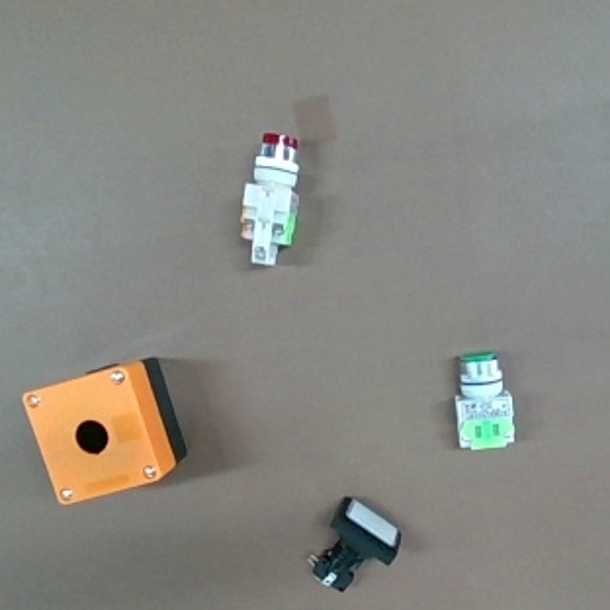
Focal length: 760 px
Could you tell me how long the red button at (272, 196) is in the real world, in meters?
0.085 meters

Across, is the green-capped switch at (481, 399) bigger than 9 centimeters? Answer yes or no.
No

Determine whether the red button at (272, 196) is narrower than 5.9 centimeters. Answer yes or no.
Yes

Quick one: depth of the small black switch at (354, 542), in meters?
0.518 meters

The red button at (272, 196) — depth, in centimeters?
48.4 centimeters

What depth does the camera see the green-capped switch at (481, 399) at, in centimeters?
51.1 centimeters

